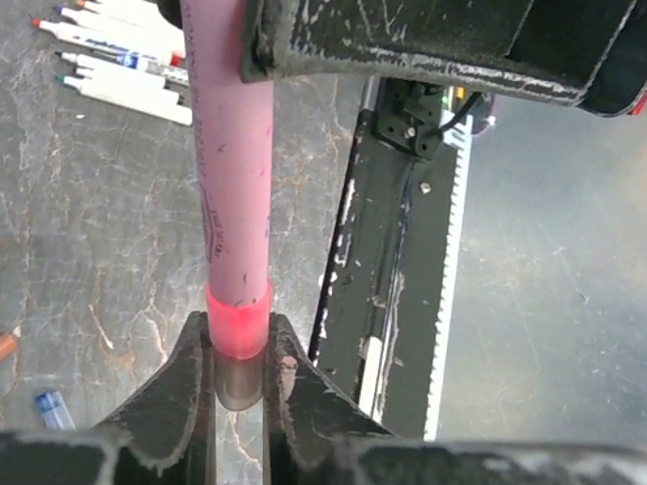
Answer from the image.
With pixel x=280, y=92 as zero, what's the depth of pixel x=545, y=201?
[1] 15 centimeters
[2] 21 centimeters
1
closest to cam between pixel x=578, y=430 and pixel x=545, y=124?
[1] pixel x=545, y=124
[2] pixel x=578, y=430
2
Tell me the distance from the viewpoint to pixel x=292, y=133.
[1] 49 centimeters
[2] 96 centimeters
1
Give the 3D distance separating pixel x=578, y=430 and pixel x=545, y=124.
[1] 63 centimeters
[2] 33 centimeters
2
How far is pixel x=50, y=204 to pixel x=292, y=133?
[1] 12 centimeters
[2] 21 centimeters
2
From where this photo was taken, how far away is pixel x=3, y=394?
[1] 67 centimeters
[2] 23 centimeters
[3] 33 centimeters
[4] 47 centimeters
3
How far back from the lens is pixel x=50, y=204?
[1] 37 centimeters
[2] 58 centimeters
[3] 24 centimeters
1
